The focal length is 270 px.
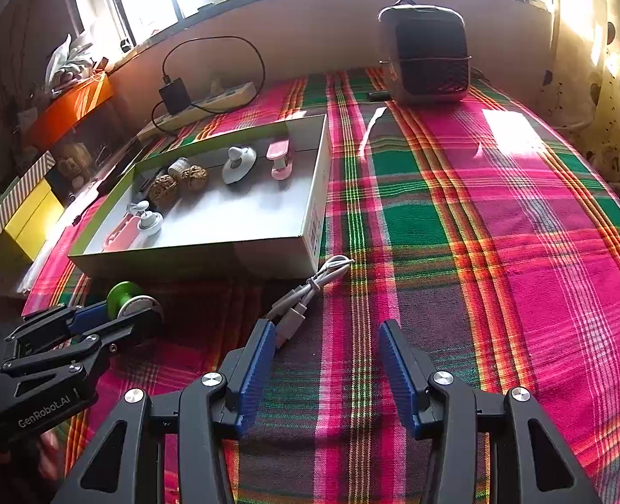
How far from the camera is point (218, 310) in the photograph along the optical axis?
0.514 feet

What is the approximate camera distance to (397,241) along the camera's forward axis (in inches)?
6.18

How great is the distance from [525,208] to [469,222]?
0.180 feet

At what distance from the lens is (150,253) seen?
155mm

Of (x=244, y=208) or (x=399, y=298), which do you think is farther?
(x=244, y=208)

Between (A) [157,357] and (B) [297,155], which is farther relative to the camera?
(B) [297,155]

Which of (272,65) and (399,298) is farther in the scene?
(272,65)

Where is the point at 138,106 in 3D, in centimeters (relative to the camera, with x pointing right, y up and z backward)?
(-43.7, 36.7, -51.5)

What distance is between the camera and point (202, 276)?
0.554ft

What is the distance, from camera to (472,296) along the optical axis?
124 millimetres

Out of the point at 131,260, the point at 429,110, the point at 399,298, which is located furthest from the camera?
the point at 429,110

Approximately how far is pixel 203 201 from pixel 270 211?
0.077 m

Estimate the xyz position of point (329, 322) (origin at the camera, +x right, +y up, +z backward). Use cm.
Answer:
(1.0, -3.6, -13.7)

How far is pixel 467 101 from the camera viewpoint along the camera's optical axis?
11.25 inches

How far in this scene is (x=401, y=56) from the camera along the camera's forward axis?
23.5 cm

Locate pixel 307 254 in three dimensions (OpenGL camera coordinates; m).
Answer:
(-0.001, -0.001, -0.138)

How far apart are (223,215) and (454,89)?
304 millimetres

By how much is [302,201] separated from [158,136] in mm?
420

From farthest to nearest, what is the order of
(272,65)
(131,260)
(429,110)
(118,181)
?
(272,65)
(118,181)
(429,110)
(131,260)

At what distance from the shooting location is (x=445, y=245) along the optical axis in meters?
0.149

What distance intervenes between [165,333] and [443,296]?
0.555ft

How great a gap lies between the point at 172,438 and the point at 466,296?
0.179 metres

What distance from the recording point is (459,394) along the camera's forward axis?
64 millimetres
